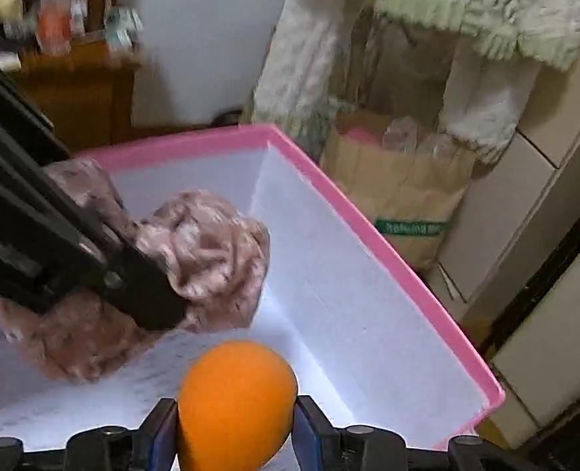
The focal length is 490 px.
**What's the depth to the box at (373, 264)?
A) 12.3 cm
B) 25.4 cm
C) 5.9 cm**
B

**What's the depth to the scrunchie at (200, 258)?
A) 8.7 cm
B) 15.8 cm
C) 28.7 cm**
B

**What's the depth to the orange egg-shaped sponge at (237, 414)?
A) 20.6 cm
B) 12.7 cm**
B

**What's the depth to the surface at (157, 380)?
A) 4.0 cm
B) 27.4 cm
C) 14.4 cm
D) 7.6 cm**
B

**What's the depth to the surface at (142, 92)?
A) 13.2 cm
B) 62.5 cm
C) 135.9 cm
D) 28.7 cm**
C

